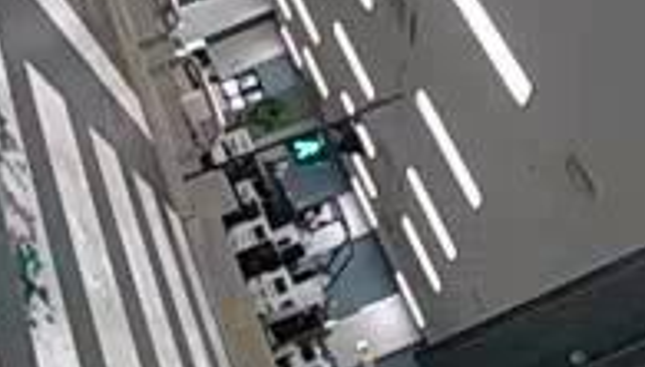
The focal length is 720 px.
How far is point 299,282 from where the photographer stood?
9673mm

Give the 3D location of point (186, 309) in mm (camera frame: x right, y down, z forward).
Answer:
(-1058, 965, 5597)

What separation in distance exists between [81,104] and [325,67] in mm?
3730

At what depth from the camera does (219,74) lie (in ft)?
26.937

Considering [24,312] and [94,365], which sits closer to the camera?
[24,312]

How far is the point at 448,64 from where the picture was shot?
5874mm

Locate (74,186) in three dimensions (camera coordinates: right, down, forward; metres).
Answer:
(-1.353, 0.020, 3.818)

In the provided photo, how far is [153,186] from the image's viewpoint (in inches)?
245.04

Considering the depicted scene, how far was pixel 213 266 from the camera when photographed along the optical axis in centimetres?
751.3

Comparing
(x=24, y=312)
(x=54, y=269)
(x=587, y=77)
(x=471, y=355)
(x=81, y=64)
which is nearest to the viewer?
(x=471, y=355)

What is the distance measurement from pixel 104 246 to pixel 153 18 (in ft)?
15.132

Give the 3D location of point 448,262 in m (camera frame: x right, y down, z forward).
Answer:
(1.410, 0.888, 8.569)

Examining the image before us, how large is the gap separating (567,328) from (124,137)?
15.548ft

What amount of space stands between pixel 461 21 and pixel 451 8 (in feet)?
0.494

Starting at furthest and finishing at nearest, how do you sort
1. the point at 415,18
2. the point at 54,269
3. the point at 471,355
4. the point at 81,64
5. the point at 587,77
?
1. the point at 415,18
2. the point at 81,64
3. the point at 587,77
4. the point at 54,269
5. the point at 471,355

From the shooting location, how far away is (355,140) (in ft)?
27.786

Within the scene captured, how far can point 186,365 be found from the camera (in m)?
4.868

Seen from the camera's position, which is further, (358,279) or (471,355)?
(358,279)

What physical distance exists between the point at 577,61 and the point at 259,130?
15.847 feet

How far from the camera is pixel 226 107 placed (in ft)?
26.758

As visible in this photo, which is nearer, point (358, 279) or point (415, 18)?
point (415, 18)

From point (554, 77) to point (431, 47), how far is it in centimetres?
193.4

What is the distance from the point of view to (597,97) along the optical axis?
3874mm
